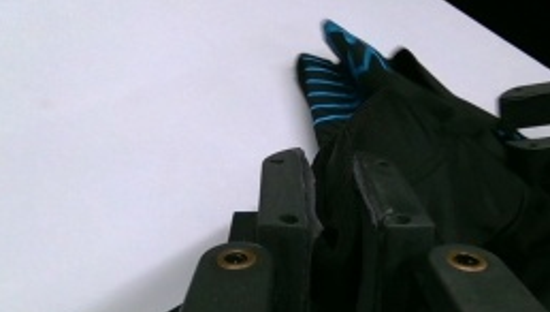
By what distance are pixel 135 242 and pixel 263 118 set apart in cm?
12.6

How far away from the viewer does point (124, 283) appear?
22.0 cm

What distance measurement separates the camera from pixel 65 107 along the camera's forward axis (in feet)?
0.956

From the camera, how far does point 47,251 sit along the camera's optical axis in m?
0.225

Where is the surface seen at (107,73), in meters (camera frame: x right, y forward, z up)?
(-0.112, 0.320, 0.055)

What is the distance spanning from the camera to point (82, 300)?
21.1 cm

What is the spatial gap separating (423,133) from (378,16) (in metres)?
0.204

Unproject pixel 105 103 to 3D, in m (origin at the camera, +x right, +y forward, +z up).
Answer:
(-0.107, 0.300, 0.033)

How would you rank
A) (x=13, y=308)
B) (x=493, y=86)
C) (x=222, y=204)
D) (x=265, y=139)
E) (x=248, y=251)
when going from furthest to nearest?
(x=493, y=86) → (x=265, y=139) → (x=222, y=204) → (x=13, y=308) → (x=248, y=251)

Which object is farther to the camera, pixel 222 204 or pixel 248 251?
pixel 222 204

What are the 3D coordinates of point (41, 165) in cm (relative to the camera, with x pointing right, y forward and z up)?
(-12.7, 25.8, -0.6)

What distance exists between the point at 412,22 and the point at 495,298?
44.4cm

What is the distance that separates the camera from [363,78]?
33.3 centimetres

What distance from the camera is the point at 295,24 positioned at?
41.3cm

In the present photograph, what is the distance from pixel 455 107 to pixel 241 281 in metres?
0.279

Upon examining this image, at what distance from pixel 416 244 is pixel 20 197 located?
0.226 m

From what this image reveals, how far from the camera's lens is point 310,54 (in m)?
0.365

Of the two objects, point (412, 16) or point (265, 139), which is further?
point (412, 16)

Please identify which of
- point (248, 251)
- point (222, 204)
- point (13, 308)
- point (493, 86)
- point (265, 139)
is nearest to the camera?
point (248, 251)

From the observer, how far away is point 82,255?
8.92 inches

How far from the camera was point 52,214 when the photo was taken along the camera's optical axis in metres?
0.239

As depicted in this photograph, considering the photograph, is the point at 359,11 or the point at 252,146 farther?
the point at 359,11

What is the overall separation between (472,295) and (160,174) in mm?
229
